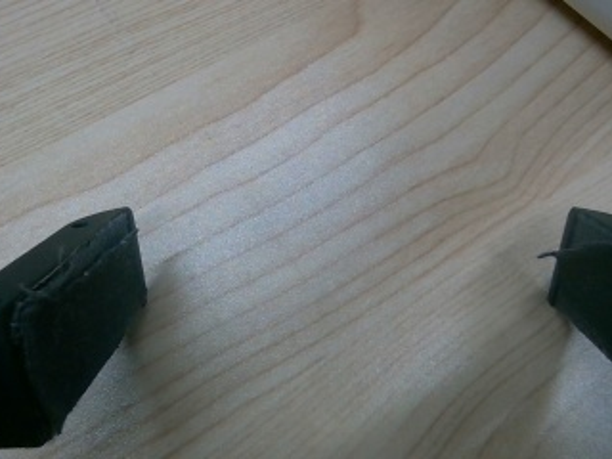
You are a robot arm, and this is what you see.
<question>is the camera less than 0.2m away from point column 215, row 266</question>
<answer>yes</answer>
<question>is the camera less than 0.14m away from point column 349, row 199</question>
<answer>yes</answer>
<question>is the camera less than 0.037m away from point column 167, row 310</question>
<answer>no</answer>
